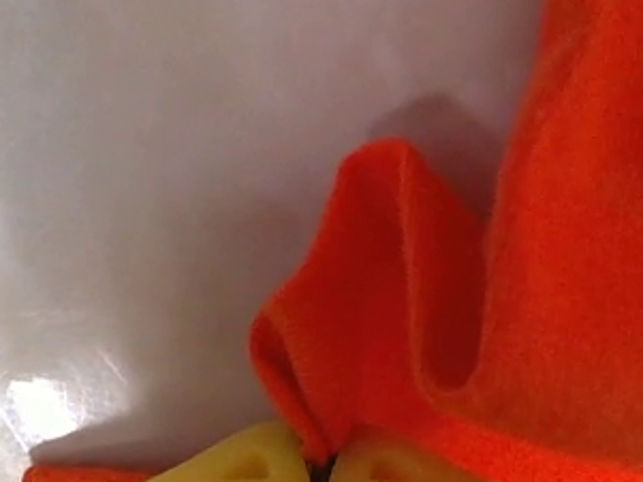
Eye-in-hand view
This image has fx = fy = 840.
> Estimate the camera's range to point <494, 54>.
9 centimetres
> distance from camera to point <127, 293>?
10 centimetres
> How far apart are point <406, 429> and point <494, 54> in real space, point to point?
4 centimetres
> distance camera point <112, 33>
8 centimetres
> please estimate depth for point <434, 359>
9 centimetres
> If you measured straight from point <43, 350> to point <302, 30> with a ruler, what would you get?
5 centimetres
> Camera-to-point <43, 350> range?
10 centimetres
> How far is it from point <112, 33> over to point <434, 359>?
5 centimetres
